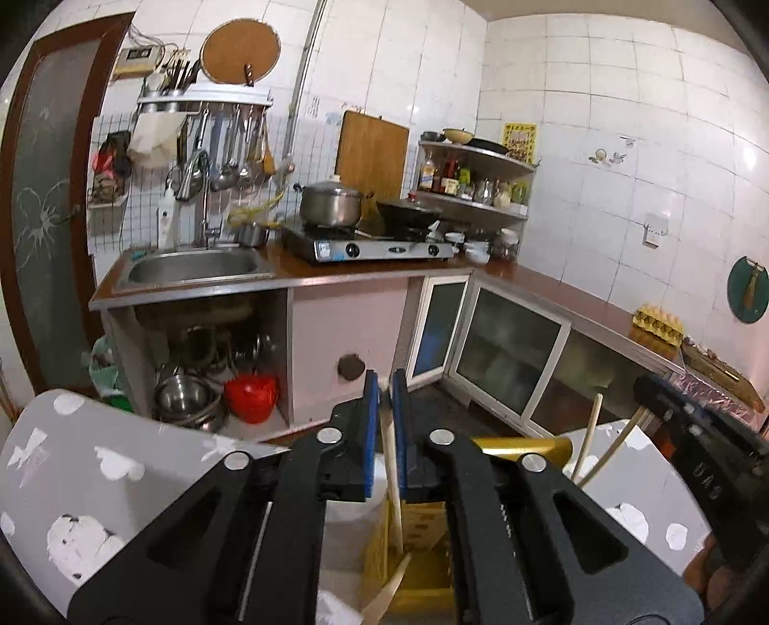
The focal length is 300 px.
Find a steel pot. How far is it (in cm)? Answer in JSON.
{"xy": [330, 205], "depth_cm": 104.3}
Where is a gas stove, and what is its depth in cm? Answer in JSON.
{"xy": [370, 248], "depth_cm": 107.6}
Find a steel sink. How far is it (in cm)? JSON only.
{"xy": [192, 265], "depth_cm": 88.9}
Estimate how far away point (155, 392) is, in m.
0.821
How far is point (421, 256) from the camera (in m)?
1.250
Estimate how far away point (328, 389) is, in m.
1.203
